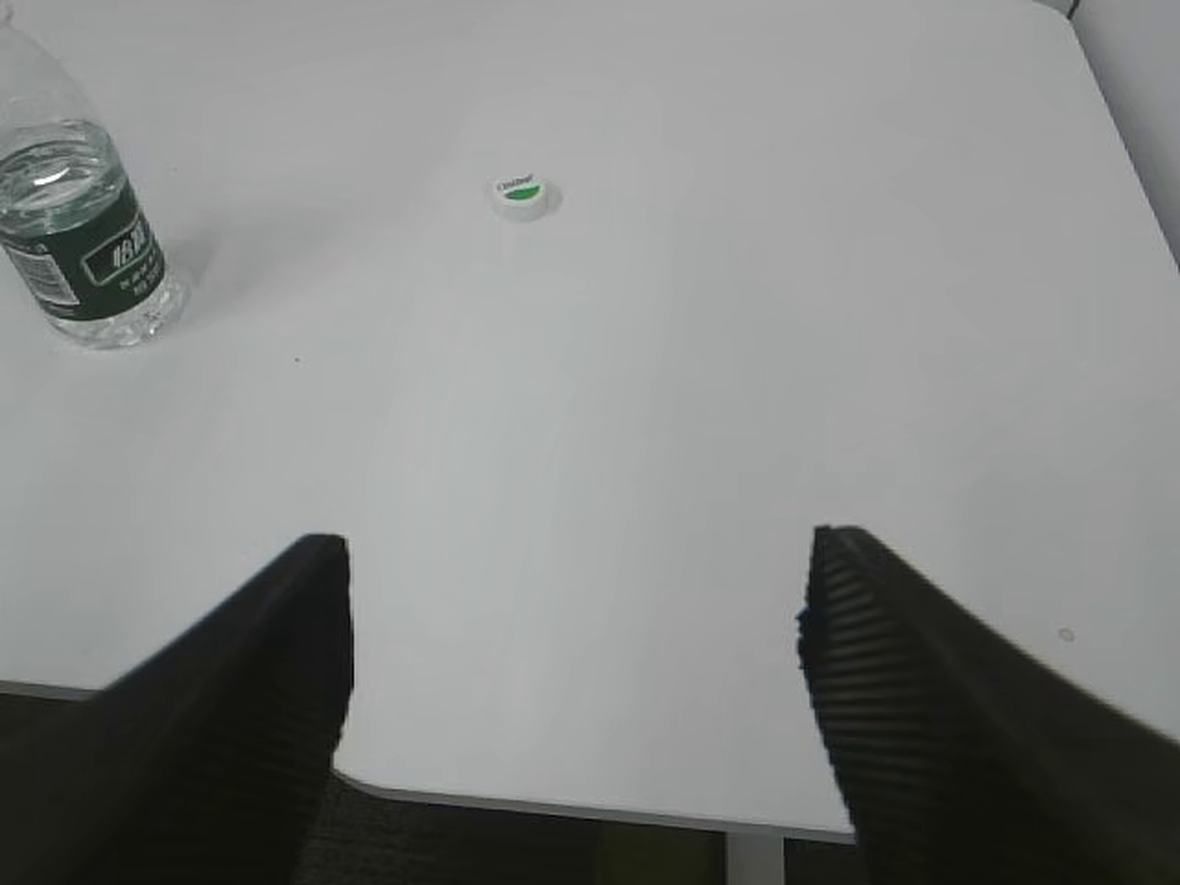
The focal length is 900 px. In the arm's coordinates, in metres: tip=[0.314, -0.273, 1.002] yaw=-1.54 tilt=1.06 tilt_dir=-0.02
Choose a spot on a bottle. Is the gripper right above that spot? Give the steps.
Bottle: at (80, 220)
Spot straight below the gripper: below the picture
Offset right in the picture ≈ -0.190 m
Offset up in the picture ≈ 0.242 m
Picture right, in the arm's axes = (cos(yaw), sin(yaw)) = (cos(-1.54), sin(-1.54)) = (0.031, -1.000)
Picture up, in the arm's axes = (-sin(yaw), cos(yaw)) = (1.000, 0.031)
Move = offset right · picture right + offset up · picture up = -0.190 · (0.031, -1.000) + 0.242 · (1.000, 0.031) = (0.236, 0.198) m
Target = tip + move = (0.314, -0.273) + (0.236, 0.198) = (0.550, -0.075) m
Length of the move = √(0.236² + 0.198²) = 0.308 m
Lined up (within 0.02 m)? 0.308 ≥ 0.02, so no
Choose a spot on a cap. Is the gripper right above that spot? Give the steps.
Cap: at (520, 194)
Spot straight below the gripper: below the picture
Offset right in the picture ≈ -0.007 m
Offset up in the picture ≈ 0.342 m
Picture right, in the arm's axes = (cos(yaw), sin(yaw)) = (cos(-1.54), sin(-1.54)) = (0.031, -1.000)
Picture up, in the arm's axes = (-sin(yaw), cos(yaw)) = (1.000, 0.031)
Move = offset right · picture right + offset up · picture up = -0.007 · (0.031, -1.000) + 0.342 · (1.000, 0.031) = (0.342, 0.018) m
Target = tip + move = (0.314, -0.273) + (0.342, 0.018) = (0.656, -0.255) m
Length of the move = √(0.342² + 0.018²) = 0.342 m
Lined up (within 0.02 m)? 0.342 ≥ 0.02, so no
